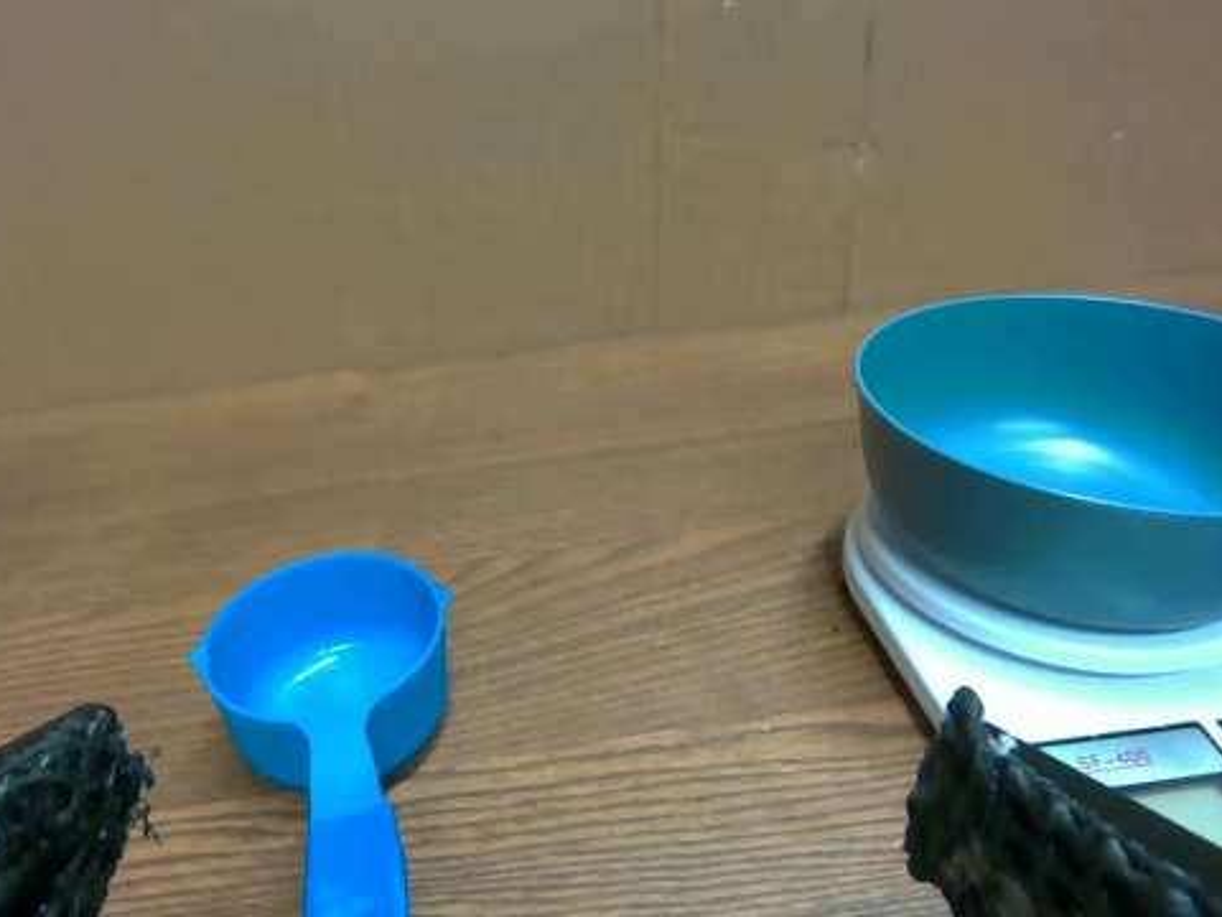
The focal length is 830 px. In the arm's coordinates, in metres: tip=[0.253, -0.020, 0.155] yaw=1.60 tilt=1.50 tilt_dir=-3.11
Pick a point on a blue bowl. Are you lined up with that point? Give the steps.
Blue bowl: at (1106, 436)
Spot straight below the gripper: below the image
Error right in the image ~ 0.238 m
Error up in the image ~ 0.246 m
Image right, in the arm's axes = (cos(yaw), sin(yaw)) = (cos(1.60), sin(1.60)) = (-0.029, 1.000)
Image up, in the arm's axes = (-sin(yaw), cos(yaw)) = (-1.000, -0.029)
Move = error right * image right + error up * image up = 0.238 * (-0.029, 1.000) + 0.246 * (-1.000, -0.029) = (-0.253, 0.231) m
Goal = tip + move = (0.253, -0.020) + (-0.253, 0.231) = (0.000, 0.211) m
Distance to move = sqrt((-0.253)**2 + 0.231**2) = 0.343 m
Lined up (within 0.02 m)? 0.343 >= 0.02, so no
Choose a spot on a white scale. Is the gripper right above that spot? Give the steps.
White scale: at (1195, 714)
Spot straight below the gripper: below the image
Error right in the image ~ 0.204 m
Error up in the image ~ 0.122 m
Image right, in the arm's axes = (cos(yaw), sin(yaw)) = (cos(1.60), sin(1.60)) = (-0.029, 1.000)
Image up, in the arm's axes = (-sin(yaw), cos(yaw)) = (-1.000, -0.029)
Move = error right * image right + error up * image up = 0.204 * (-0.029, 1.000) + 0.122 * (-1.000, -0.029) = (-0.128, 0.200) m
Goal = tip + move = (0.253, -0.020) + (-0.128, 0.200) = (0.125, 0.180) m
Distance to move = sqrt((-0.128)**2 + 0.200**2) = 0.237 m
Lined up (within 0.02 m)? 0.237 >= 0.02, so no
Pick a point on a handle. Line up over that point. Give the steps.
Handle: at (352, 862)
Spot straight below the gripper: below the image
Error right in the image ~ -0.055 m
Error up in the image ~ 0.067 m
Image right, in the arm's axes = (cos(yaw), sin(yaw)) = (cos(1.60), sin(1.60)) = (-0.029, 1.000)
Image up, in the arm's axes = (-sin(yaw), cos(yaw)) = (-1.000, -0.029)
Move = error right * image right + error up * image up = -0.055 * (-0.029, 1.000) + 0.067 * (-1.000, -0.029) = (-0.065, -0.057) m
Goal = tip + move = (0.253, -0.020) + (-0.065, -0.057) = (0.188, -0.077) m
Distance to move = sqrt((-0.065)**2 + (-0.057)**2) = 0.086 m
Lined up before the move (within 0.02 m)? 0.086 >= 0.02, so no
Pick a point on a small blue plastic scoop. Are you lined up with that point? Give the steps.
Small blue plastic scoop: at (319, 658)
Spot straight below the gripper: below the image
Error right in the image ~ -0.097 m
Error up in the image ~ 0.181 m
Image right, in the arm's axes = (cos(yaw), sin(yaw)) = (cos(1.60), sin(1.60)) = (-0.029, 1.000)
Image up, in the arm's axes = (-sin(yaw), cos(yaw)) = (-1.000, -0.029)
Move = error right * image right + error up * image up = -0.097 * (-0.029, 1.000) + 0.181 * (-1.000, -0.029) = (-0.178, -0.102) m
Goal = tip + move = (0.253, -0.020) + (-0.178, -0.102) = (0.075, -0.122) m
Distance to move = sqrt((-0.178)**2 + (-0.102)**2) = 0.205 m
Lined up (within 0.02 m)? 0.205 >= 0.02, so no
